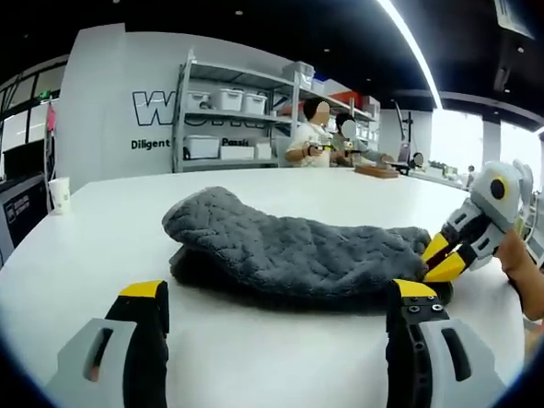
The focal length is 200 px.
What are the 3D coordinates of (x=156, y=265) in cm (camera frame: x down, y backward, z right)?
(7.6, -19.9, -14.1)

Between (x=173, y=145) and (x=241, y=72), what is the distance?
4.112ft

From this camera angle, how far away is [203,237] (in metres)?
0.156

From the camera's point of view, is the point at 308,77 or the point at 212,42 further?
the point at 308,77

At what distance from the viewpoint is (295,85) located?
231.8 centimetres

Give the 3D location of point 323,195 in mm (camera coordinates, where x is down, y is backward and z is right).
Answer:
(-25, -591, 160)

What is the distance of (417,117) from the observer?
4.236m

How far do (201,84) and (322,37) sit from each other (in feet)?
6.527

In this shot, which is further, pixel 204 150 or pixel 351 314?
pixel 204 150

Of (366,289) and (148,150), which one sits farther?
(148,150)

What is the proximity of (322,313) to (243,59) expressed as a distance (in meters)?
3.285

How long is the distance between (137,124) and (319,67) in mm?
3452

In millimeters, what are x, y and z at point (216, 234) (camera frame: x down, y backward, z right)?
(27, -167, -49)

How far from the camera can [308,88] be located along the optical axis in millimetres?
2550

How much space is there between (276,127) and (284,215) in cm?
294.3

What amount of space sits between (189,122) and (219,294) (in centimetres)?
258.6

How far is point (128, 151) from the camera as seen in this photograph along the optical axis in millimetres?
1867

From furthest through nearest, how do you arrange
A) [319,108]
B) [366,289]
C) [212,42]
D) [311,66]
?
[311,66], [212,42], [319,108], [366,289]

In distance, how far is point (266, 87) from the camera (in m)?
2.654

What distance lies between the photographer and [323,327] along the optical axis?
13.9cm

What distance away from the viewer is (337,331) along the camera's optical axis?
0.134 metres

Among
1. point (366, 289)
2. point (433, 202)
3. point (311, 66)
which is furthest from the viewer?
point (311, 66)

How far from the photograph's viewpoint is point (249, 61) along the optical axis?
247.7cm
